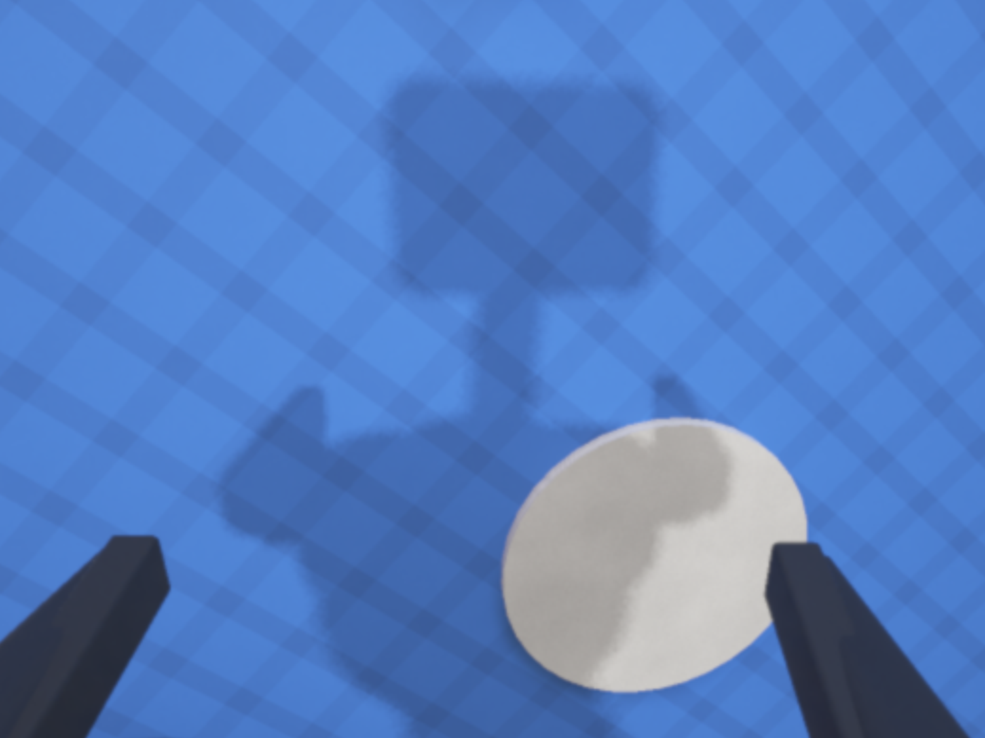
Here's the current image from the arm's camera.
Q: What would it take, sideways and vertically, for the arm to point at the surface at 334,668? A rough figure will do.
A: Move 49 mm to the left and 114 mm down to align with the surface at 334,668.
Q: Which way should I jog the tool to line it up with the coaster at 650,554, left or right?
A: The answer is right.
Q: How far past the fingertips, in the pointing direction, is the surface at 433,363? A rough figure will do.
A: Close to 98 mm.
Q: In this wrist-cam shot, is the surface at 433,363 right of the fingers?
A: No.
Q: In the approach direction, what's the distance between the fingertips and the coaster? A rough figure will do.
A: Roughly 100 mm ahead of the tips.
